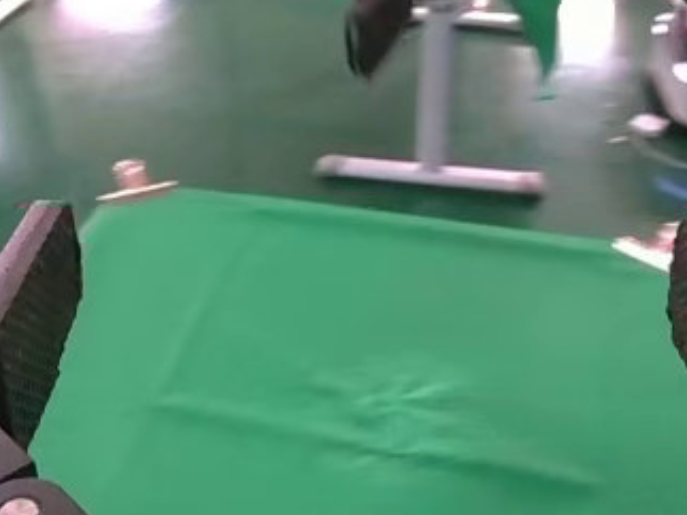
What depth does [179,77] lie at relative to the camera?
2704 mm

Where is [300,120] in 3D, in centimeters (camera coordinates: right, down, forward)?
(-11.8, -38.1, 253.4)

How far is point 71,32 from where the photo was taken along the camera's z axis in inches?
114.32

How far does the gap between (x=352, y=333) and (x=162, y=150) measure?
5.671ft

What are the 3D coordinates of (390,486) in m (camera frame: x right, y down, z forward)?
(0.032, 0.158, 0.661)

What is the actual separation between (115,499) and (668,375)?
0.432m

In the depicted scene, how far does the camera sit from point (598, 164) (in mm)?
2255

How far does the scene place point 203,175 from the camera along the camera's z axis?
2.323m

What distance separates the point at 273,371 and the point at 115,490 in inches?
6.01

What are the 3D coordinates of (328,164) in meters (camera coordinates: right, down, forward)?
(-0.038, -0.231, 2.279)

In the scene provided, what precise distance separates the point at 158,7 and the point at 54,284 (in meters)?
3.091

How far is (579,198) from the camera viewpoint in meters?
2.142

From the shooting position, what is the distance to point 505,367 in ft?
2.461

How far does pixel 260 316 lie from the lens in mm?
786

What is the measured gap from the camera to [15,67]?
273.7 centimetres

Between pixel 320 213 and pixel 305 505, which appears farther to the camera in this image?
pixel 320 213

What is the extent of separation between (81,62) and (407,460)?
2359 mm

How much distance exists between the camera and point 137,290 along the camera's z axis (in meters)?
0.807

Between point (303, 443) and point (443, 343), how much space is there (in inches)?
5.99
